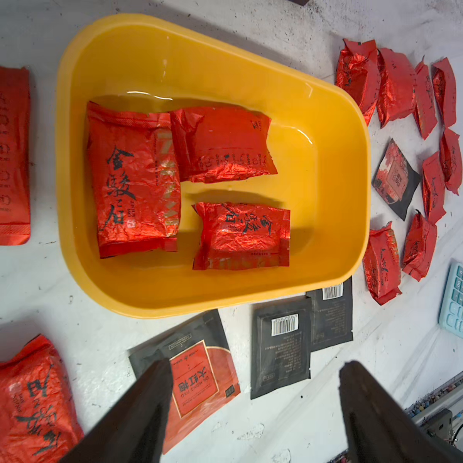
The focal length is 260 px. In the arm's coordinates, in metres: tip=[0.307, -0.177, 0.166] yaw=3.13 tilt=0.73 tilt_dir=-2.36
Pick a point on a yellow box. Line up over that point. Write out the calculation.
Yellow box: at (136, 63)
Going straight down, the gripper lands at: (191, 317)
Offset right in the picture ≈ -0.031 m
Offset up in the picture ≈ 0.156 m
Picture right, in the arm's axes = (cos(yaw), sin(yaw)) = (cos(3.13), sin(3.13)) = (-1.000, 0.012)
Picture up, in the arm's axes = (-sin(yaw), cos(yaw)) = (-0.012, -1.000)
Move = offset right · picture right + offset up · picture up = -0.031 · (-1.000, 0.012) + 0.156 · (-0.012, -1.000) = (0.029, -0.156) m
Target = tip + move = (0.307, -0.177) + (0.029, -0.156) = (0.336, -0.333) m
Length of the move = √(0.029² + (-0.156)²) = 0.159 m
Lined up already (within 0.02 m)? 0.159 ≥ 0.02, so no
